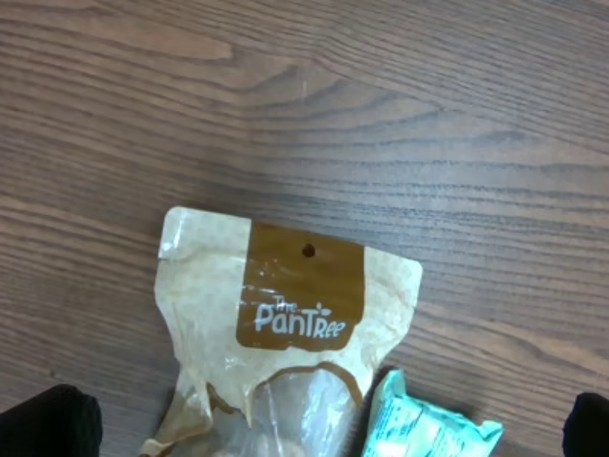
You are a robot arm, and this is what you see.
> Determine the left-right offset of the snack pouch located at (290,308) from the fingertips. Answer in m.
left 0.019 m
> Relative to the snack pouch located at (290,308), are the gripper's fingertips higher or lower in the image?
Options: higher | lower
lower
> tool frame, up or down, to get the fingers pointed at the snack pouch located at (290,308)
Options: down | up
down
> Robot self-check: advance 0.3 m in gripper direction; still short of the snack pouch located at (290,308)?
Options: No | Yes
No
